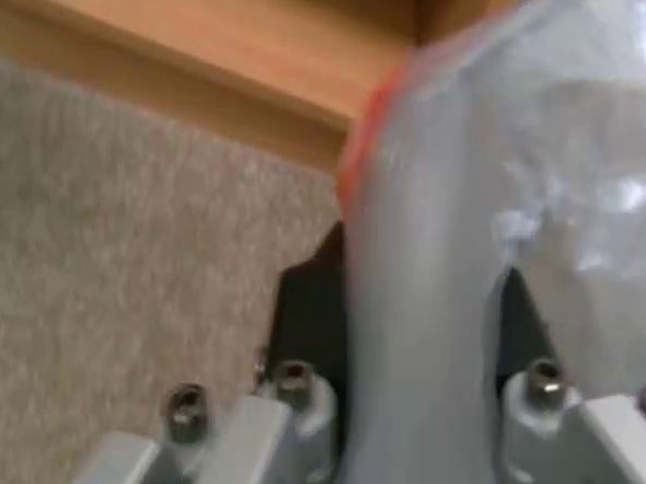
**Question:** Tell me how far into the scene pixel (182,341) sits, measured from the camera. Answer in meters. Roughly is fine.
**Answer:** 0.37 meters

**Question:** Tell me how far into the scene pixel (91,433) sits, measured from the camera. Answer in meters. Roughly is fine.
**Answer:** 0.33 meters

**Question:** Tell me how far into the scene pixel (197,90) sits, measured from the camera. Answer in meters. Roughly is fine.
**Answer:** 0.40 meters

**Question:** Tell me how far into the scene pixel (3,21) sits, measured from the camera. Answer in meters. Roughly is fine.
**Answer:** 0.38 meters

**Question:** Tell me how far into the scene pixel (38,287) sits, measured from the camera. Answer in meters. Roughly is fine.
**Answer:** 0.35 meters

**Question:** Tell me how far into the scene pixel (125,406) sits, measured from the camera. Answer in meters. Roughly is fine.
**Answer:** 0.34 meters

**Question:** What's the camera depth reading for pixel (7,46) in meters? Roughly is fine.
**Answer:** 0.39 meters

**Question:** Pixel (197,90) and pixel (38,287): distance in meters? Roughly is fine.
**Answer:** 0.15 meters

